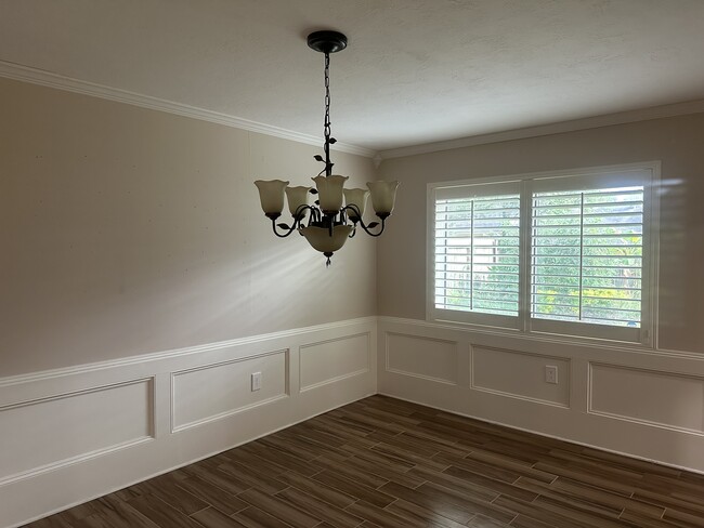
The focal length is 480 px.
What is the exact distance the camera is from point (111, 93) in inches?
118

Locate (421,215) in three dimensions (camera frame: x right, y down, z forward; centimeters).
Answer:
(69, -48, 473)

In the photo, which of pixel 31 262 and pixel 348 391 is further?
pixel 348 391

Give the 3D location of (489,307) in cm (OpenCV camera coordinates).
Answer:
(122, 39, 427)

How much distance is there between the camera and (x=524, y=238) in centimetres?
402

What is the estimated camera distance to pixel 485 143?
168 inches

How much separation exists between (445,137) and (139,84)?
261 cm

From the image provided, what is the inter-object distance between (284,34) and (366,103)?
1.15 meters

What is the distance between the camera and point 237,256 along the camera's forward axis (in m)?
3.78

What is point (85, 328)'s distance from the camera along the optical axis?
293 cm

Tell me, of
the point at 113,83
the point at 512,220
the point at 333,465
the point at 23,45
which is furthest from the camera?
the point at 512,220

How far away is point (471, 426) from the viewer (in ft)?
13.7

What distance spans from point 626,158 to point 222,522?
3.68m

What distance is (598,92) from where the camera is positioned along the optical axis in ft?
10.1

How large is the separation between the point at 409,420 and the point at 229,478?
1.75 meters

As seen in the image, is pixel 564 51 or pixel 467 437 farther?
pixel 467 437

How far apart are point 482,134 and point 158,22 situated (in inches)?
115

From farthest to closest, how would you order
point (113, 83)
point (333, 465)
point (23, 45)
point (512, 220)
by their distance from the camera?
1. point (512, 220)
2. point (333, 465)
3. point (113, 83)
4. point (23, 45)

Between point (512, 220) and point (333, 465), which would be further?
point (512, 220)

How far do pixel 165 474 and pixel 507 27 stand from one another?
11.2 feet

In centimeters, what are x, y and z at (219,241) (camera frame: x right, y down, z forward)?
(-102, -17, 366)

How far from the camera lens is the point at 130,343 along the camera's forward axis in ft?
10.3

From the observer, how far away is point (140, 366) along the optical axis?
10.4 feet
